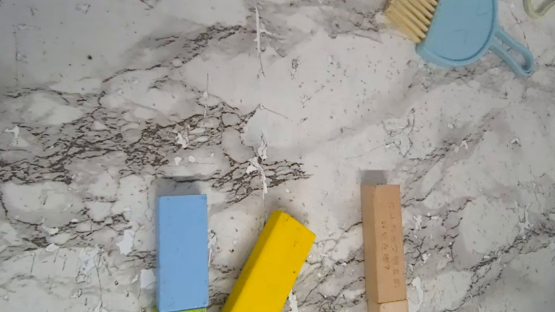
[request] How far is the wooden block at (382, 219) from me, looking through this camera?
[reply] 0.290 m
